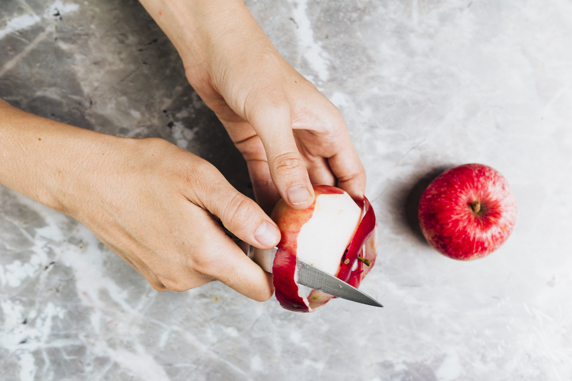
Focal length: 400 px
### From where the camera stands, is the partially peeled apple @ (323, 244) or the spot at (566, 149) closer?
The partially peeled apple @ (323, 244).

### What is the distance between the camera and the paring knife @ (313, 277)? (Unit: cm)
25.8 cm.

### In this picture, how far from the camera is the spot at (454, 23)? (Unit: cm)
35.3 cm.

